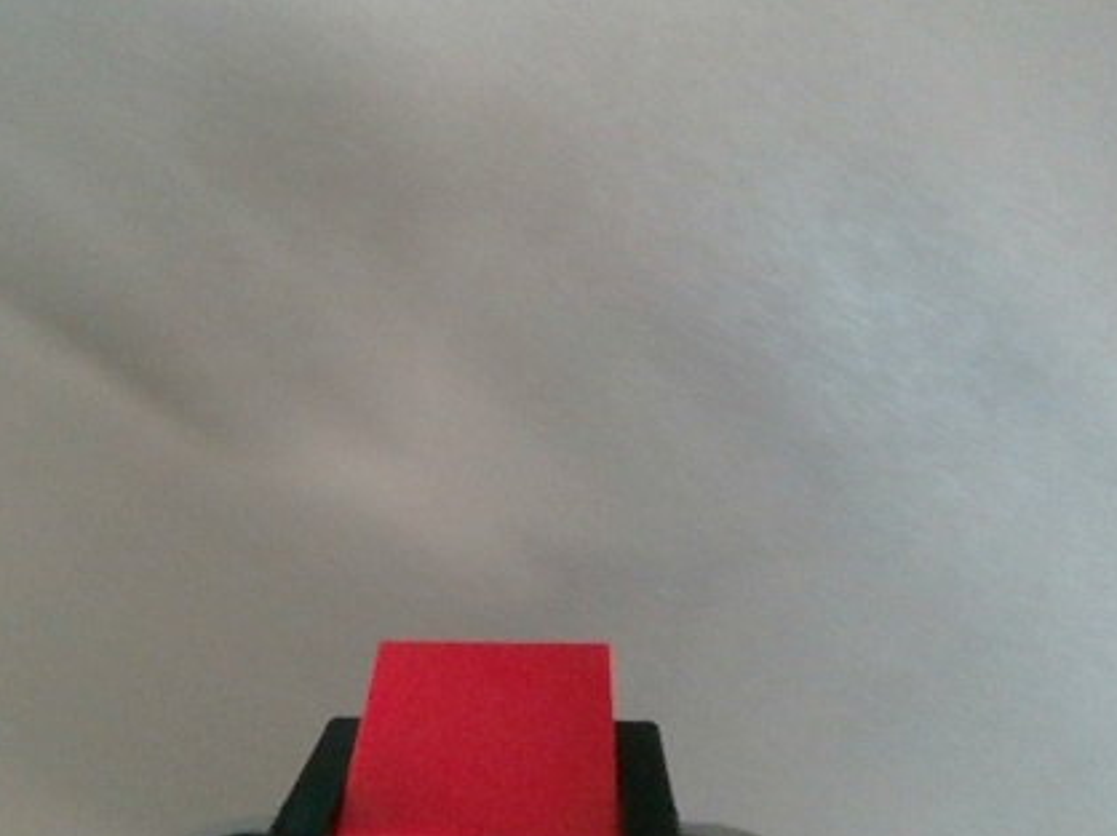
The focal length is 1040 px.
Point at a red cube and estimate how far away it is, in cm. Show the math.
Pixel: (479, 815)
Opposite edges: (340, 818), (618, 818)
Apparent span = 618 - 340 = 278 px
Physical span ≈ 3.3 cm
Distance = focal length × physical span / apparent span = 1040 × 3.3 / 278 = 12.3 cm
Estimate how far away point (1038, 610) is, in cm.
25.5
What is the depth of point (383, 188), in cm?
19.9
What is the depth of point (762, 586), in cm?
24.6
